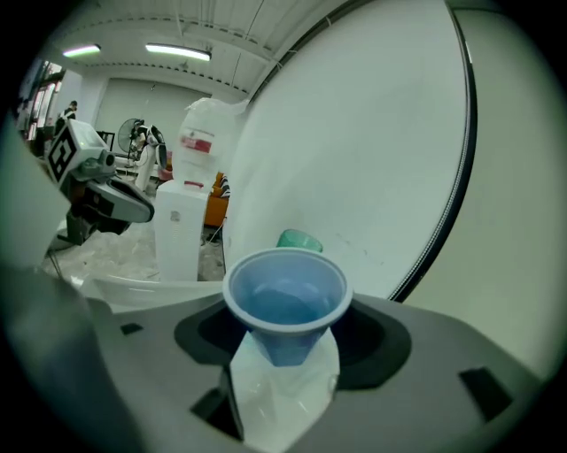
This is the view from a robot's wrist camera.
[request] What's the camera depth reading for the cup at (285, 302)?
[reply] 10.2 cm
[request] What's the camera depth reading for point (299, 184)?
[reply] 42.3 cm
[request] What's the camera depth reading for point (252, 156)?
[reply] 111.4 cm
